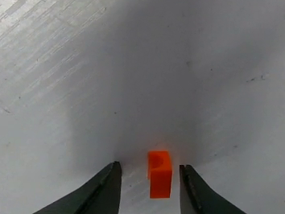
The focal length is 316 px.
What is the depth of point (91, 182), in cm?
11.6
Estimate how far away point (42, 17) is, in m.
0.115
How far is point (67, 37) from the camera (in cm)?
11.9
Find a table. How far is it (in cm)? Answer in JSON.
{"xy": [26, 34], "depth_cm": 11.7}
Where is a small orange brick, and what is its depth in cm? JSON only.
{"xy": [159, 173], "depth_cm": 13.7}
